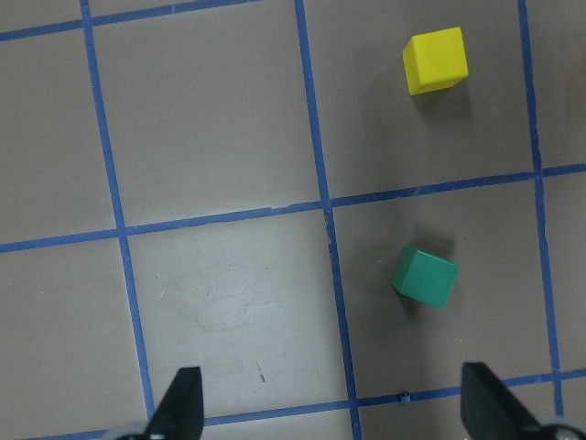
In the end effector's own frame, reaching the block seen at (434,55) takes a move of 12.5 centimetres right, 19.3 centimetres up and 29.0 centimetres forward.
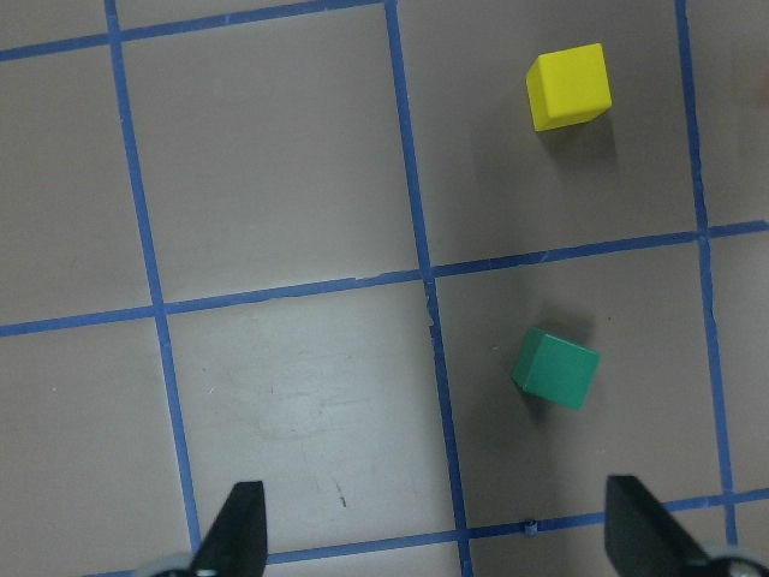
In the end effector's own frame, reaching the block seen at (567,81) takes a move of 12.4 centimetres right, 18.7 centimetres up and 29.2 centimetres forward.
